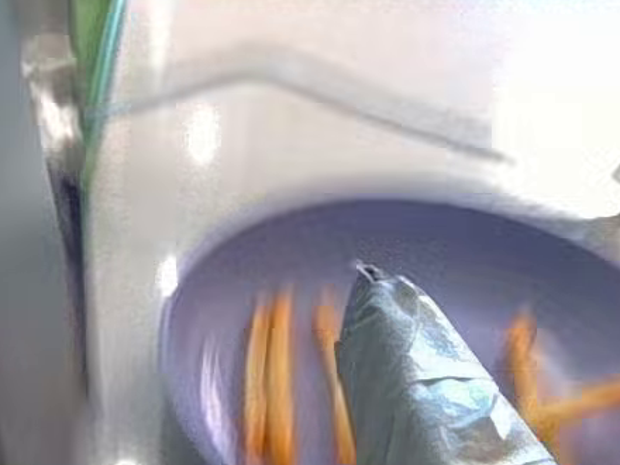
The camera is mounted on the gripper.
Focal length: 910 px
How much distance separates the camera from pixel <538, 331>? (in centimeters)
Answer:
Depth: 39.4cm.
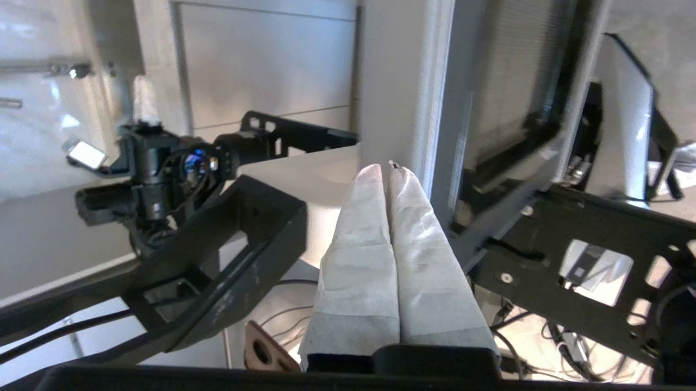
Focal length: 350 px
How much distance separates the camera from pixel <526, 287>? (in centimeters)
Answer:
Depth: 38.0cm.
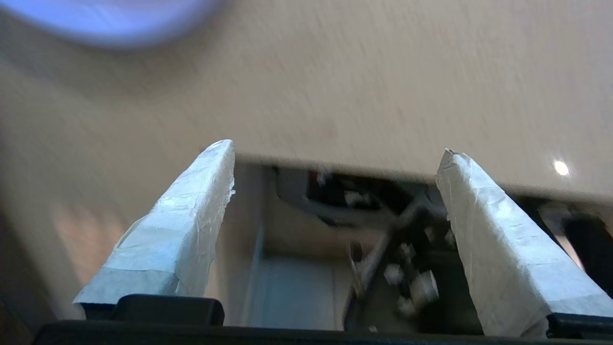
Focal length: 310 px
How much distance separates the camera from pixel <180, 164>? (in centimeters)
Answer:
Depth: 26.6cm.
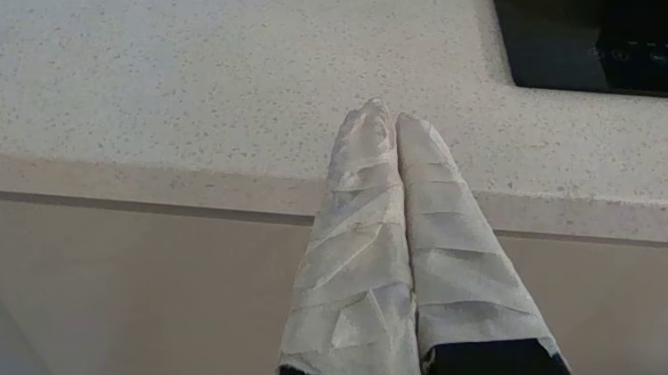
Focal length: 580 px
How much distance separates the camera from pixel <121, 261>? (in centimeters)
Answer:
Depth: 45.6cm.
